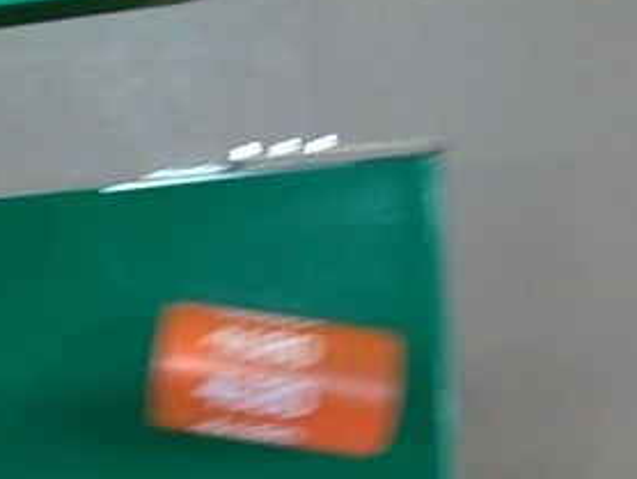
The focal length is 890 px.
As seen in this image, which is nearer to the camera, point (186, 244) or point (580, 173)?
point (186, 244)

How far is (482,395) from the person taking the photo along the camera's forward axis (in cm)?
41.7

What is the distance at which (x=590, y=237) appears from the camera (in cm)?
42.1

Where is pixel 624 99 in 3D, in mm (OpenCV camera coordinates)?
(134, -60, 420)

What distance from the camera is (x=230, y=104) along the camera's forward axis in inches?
15.70

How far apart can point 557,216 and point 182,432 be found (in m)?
0.199

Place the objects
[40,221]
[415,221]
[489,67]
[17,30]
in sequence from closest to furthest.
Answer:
[40,221] → [415,221] → [17,30] → [489,67]

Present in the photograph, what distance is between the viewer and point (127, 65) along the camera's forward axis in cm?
39.3

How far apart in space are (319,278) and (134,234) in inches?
2.80

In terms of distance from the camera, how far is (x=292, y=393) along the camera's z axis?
327mm

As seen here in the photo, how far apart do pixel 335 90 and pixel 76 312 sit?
156 mm

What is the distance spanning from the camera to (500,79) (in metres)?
0.413

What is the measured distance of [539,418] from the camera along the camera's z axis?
0.421m

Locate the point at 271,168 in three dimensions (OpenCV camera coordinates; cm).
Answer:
(-1.8, -2.6, 33.4)

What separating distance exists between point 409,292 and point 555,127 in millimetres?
123

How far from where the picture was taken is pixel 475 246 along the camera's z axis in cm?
41.5

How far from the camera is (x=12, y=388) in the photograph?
1.053 feet

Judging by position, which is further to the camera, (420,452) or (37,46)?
(37,46)

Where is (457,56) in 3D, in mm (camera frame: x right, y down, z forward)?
(59, -79, 410)

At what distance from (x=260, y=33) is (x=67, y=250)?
137 mm

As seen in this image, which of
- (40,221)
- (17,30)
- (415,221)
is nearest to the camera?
(40,221)

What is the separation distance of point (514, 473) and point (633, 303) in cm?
9.5
